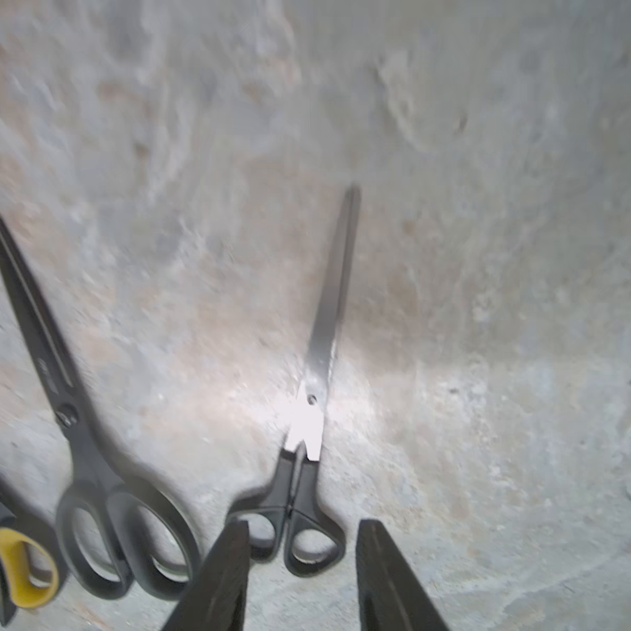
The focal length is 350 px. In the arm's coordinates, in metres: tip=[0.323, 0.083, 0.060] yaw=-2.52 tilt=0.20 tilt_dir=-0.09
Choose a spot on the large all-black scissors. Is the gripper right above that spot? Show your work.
Large all-black scissors: pixel (109, 494)
Where the gripper would land: (323, 429)
Error right in the image ≈ -0.095 m
Error up in the image ≈ -0.036 m
Image right, in the arm's axes = (cos(yaw), sin(yaw)) = (cos(-2.52), sin(-2.52)) = (-0.813, -0.582)
Image up, in the arm's axes = (-sin(yaw), cos(yaw)) = (0.582, -0.813)
Move = error right * image right + error up * image up = -0.095 * (-0.813, -0.582) + (-0.036) * (0.582, -0.813) = (0.056, 0.085) m
New position = tip + move = (0.323, 0.083) + (0.056, 0.085) = (0.379, 0.168) m
Length of the move = sqrt(0.056^2 + 0.085^2) = 0.102 m
Lined up (within 0.02 m)? 0.102 >= 0.02, so no
